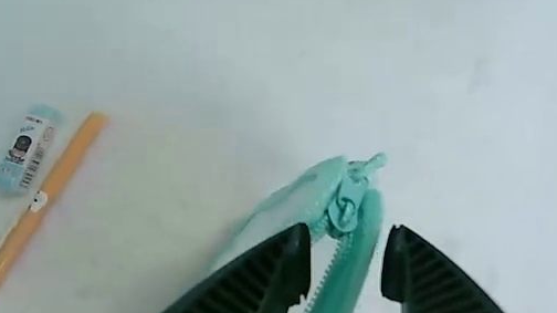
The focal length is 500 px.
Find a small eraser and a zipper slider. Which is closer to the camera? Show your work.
Small eraser: pixel (18, 168), depth: about 29.5 cm
Zipper slider: pixel (342, 210), depth: about 15.8 cm
Compare the depths: 15.8 < 29.5
Closer: zipper slider
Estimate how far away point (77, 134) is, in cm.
31.4
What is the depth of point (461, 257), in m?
0.332
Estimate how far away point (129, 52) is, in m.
0.330
